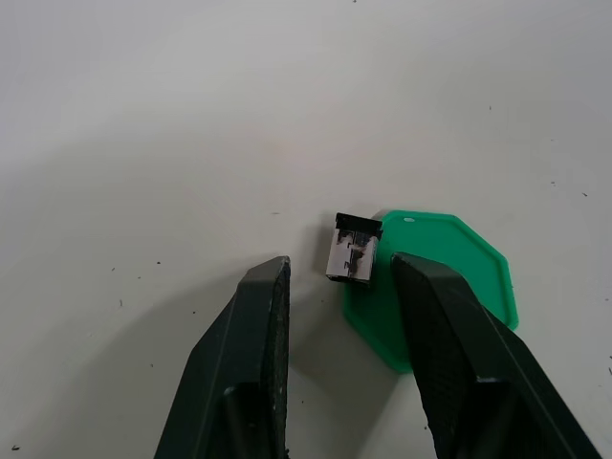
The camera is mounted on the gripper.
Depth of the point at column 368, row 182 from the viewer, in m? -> 0.124m
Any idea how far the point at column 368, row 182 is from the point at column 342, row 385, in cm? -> 6.4cm
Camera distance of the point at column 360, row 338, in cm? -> 9.8cm
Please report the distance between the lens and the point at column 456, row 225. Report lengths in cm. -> 11.5cm
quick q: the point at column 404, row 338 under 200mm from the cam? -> yes
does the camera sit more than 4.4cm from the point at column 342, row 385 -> yes
